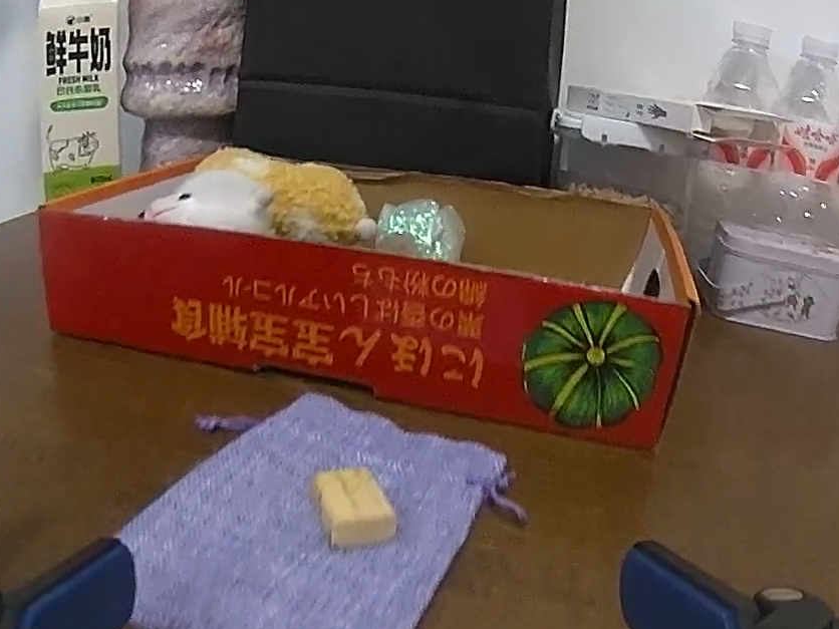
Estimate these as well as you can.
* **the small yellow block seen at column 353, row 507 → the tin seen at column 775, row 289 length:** 0.385 m
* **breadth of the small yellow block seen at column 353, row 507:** 0.023 m
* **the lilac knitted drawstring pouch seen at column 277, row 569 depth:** 0.224 m
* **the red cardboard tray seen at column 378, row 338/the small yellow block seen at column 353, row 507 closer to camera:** The small yellow block
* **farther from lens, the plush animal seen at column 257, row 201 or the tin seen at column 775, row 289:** The tin
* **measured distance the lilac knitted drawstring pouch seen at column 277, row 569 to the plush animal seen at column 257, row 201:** 0.193 m
